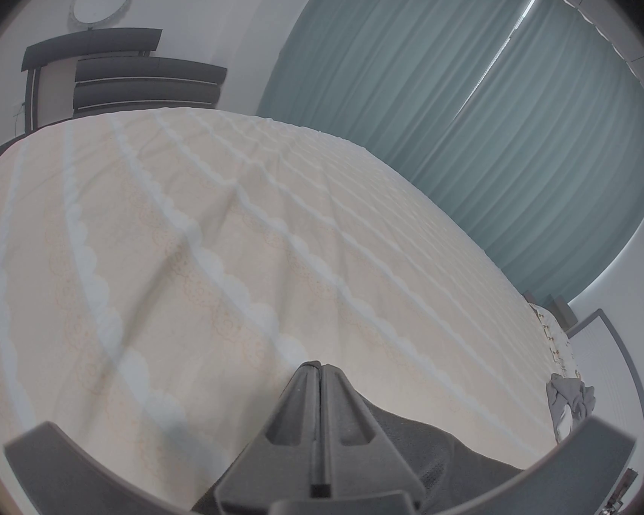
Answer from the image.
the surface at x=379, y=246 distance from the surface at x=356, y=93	159 centimeters
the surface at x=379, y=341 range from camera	15 centimeters
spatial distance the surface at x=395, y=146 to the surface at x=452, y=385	151 centimeters
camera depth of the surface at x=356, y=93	123 centimeters
